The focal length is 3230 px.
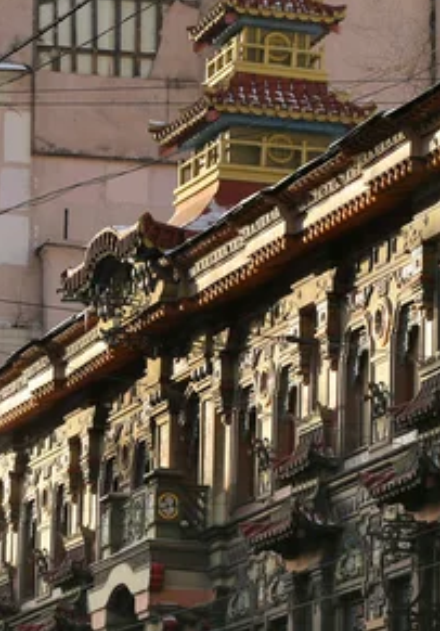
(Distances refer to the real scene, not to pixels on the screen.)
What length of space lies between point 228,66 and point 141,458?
19.3 feet

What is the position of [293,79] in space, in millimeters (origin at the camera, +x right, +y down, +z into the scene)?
(1020, -3273, 45009)

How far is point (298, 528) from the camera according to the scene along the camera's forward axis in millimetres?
36090

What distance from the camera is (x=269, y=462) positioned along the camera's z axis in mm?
38357

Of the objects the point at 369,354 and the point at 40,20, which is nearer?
the point at 369,354

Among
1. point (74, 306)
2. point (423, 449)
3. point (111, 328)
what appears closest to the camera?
point (423, 449)

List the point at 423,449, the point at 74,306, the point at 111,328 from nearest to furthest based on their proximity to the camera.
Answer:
the point at 423,449 → the point at 111,328 → the point at 74,306

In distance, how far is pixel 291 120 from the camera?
146ft

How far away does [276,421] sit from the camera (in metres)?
38.4

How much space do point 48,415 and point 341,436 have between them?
11.1 m

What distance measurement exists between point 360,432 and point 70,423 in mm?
10268

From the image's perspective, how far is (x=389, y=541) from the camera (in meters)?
34.2

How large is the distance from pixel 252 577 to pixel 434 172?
6.70m

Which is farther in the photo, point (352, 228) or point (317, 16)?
point (317, 16)

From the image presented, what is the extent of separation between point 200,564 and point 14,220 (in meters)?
15.2

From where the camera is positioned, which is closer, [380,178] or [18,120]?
[380,178]

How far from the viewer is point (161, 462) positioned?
41.2m

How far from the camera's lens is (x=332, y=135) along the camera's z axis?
1760 inches

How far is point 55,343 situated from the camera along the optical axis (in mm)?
45038

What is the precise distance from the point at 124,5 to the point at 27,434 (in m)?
10.5

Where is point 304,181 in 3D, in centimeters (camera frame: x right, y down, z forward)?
(96, -152, 3672)

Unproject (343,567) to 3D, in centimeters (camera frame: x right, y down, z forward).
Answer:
(137, 279, 3590)

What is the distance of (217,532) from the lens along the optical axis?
130 ft
